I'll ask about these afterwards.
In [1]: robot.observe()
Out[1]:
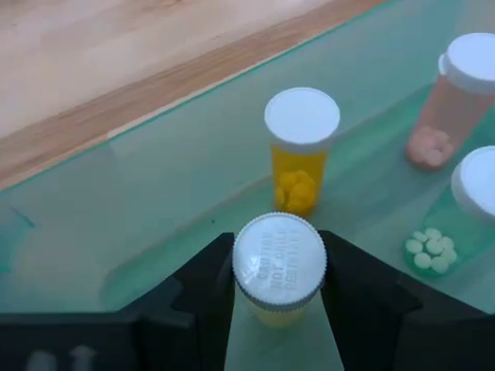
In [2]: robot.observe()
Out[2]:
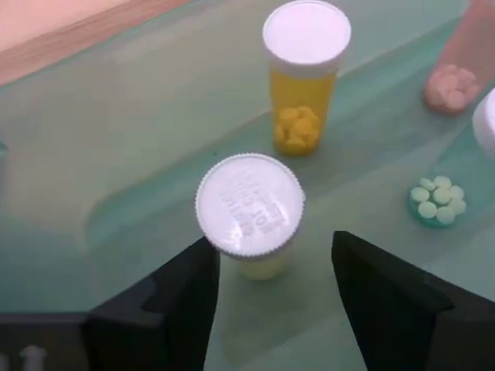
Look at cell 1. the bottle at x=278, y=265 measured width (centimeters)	2.9
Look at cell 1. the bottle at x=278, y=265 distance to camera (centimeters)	9.7
